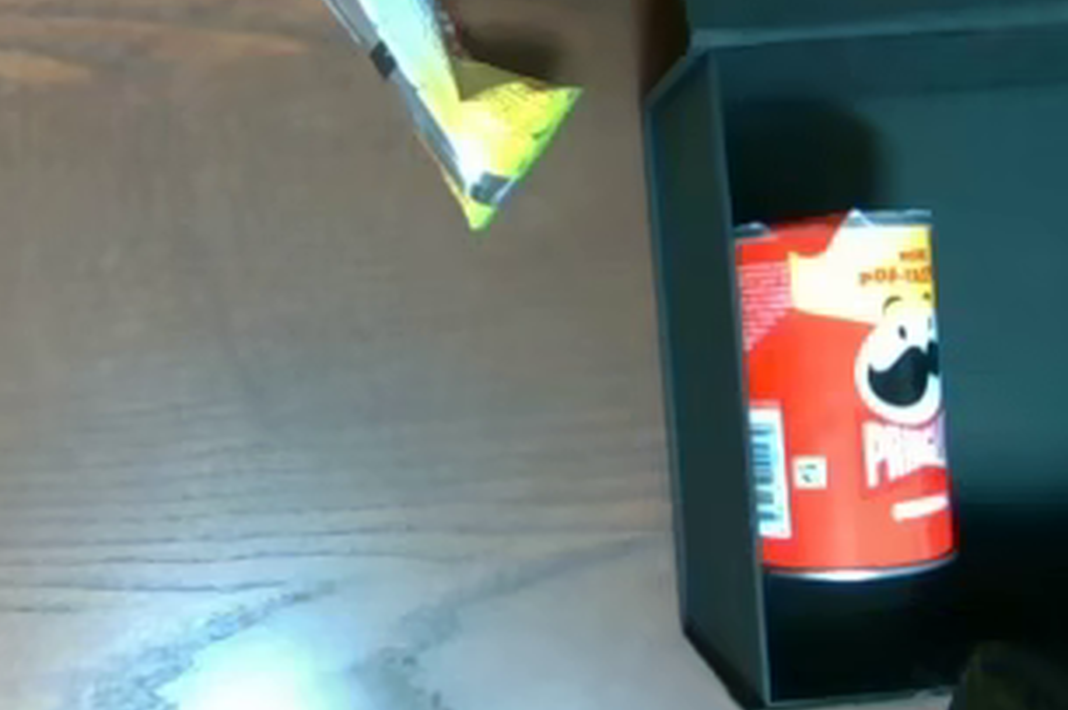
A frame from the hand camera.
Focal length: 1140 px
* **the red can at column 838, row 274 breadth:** 5.3 cm
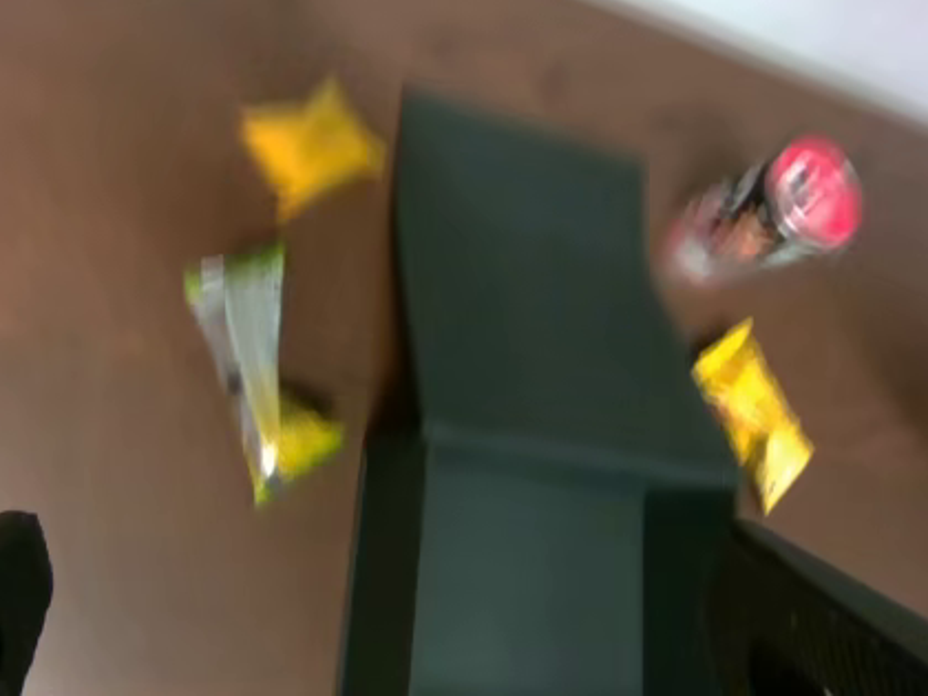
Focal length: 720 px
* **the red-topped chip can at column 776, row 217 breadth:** 6.6 cm
